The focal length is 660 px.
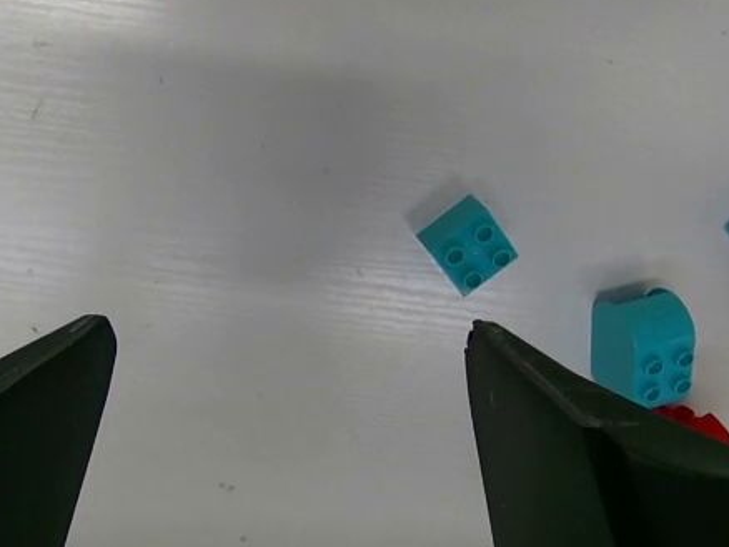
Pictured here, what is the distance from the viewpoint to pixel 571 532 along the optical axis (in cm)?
8.8

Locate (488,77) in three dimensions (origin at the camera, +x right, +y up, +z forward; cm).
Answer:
(5.3, 8.4, 28.3)

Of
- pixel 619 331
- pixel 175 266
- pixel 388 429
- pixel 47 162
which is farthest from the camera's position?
pixel 388 429

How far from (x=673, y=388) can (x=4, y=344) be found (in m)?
0.317

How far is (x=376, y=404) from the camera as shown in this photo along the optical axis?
13.59 inches

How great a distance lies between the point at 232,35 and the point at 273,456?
212 mm

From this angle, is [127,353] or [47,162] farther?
[127,353]

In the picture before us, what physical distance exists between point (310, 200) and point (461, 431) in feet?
0.535

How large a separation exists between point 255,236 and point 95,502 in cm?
16.8

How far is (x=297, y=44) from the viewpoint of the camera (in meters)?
0.258

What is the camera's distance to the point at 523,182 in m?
0.309

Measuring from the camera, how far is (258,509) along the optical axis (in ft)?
1.172

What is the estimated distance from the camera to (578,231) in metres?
0.329

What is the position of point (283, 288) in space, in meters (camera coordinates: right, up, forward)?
(-0.038, -0.007, 0.302)

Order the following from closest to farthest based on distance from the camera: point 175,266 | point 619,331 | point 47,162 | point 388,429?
point 47,162 < point 175,266 < point 619,331 < point 388,429

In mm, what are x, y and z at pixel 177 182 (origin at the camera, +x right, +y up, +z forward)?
(-79, 39, 269)

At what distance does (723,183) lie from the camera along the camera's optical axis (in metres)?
0.337

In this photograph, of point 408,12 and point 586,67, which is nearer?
point 408,12

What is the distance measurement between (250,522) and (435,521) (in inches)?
4.33

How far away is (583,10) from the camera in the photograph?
0.281 metres

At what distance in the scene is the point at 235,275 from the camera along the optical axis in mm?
294

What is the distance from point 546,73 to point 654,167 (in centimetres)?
7.7

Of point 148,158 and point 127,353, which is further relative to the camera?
point 127,353
